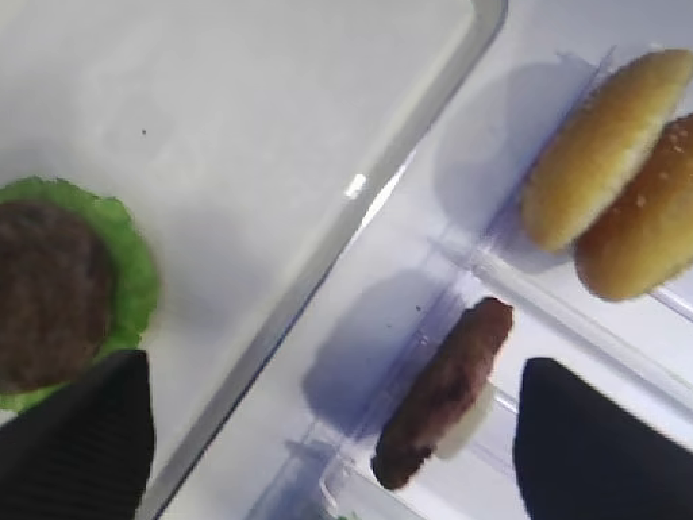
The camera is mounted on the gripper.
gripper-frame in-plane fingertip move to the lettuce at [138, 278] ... 3.9 inches to the left, 2.5 inches down.
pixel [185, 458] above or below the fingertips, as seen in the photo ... Below.
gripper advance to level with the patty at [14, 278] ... 7.0 inches.
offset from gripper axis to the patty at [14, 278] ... 6.0 inches to the left, 2.2 inches down.
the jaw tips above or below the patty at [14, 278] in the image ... Below.
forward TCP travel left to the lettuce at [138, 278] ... 7.5 inches.
